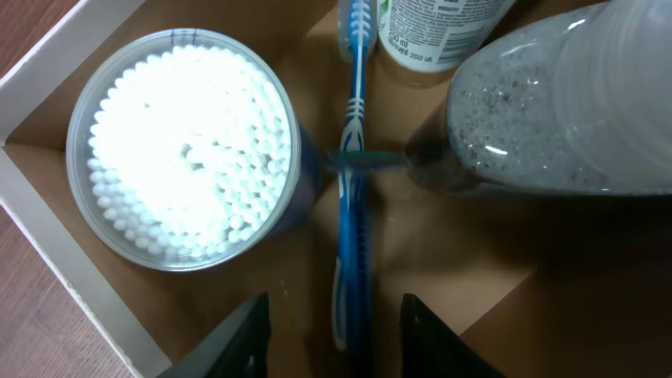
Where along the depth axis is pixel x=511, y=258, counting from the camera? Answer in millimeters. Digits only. 181
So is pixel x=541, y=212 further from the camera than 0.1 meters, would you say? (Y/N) Y
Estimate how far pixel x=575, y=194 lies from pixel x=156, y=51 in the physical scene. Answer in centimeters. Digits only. 13.6
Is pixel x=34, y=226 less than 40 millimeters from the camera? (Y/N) N
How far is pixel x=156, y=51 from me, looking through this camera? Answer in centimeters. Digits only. 11.7
